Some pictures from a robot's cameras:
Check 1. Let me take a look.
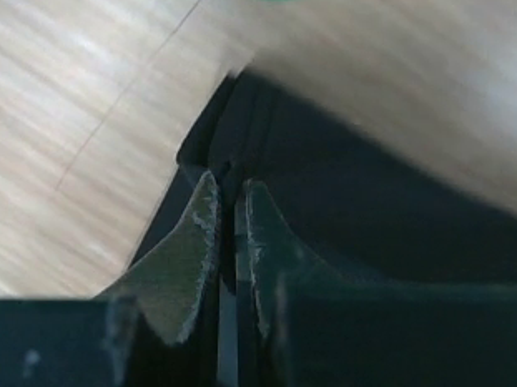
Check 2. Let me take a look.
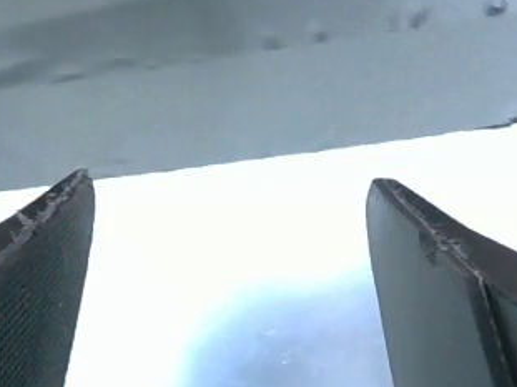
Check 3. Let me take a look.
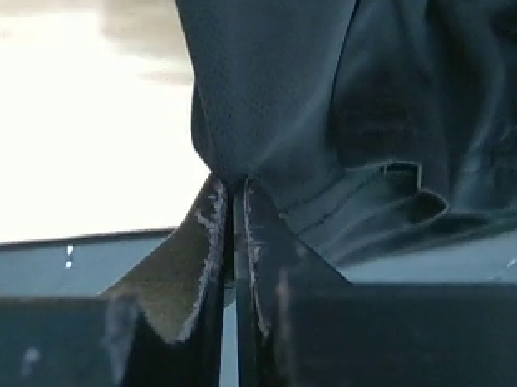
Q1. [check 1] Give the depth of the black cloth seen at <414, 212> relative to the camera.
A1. In camera coordinates, the black cloth seen at <414, 212> has a depth of 23.4 cm.

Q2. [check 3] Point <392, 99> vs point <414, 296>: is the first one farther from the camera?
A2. Yep.

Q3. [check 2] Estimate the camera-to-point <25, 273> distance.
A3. Seen from the camera, point <25, 273> lies at a depth of 10.4 cm.

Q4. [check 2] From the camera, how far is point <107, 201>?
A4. Point <107, 201> is at a depth of 25.3 cm.

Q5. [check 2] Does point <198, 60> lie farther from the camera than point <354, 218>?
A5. Nope.

